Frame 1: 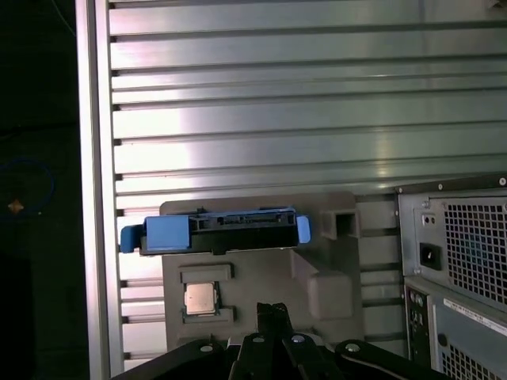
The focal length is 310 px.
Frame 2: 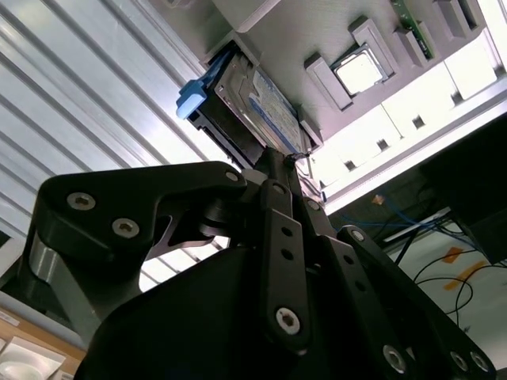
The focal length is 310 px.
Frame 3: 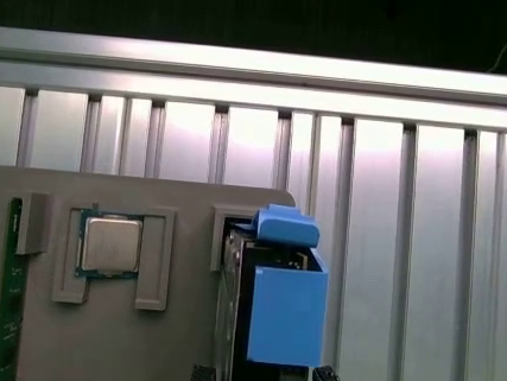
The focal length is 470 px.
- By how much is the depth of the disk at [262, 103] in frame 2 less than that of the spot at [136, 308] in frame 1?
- 135 mm.
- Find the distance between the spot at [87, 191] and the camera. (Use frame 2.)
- 79 mm.
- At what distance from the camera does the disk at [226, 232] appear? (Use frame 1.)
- 198 mm.
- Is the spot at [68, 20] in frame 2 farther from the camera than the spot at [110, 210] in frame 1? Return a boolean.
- False
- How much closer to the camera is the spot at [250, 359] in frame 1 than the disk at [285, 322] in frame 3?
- 34 mm.
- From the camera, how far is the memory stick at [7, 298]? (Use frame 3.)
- 248 mm.
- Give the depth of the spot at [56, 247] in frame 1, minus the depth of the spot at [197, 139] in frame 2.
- 809 mm.
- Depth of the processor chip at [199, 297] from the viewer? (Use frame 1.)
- 332 mm.
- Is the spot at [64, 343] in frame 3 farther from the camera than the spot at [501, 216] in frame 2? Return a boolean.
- False
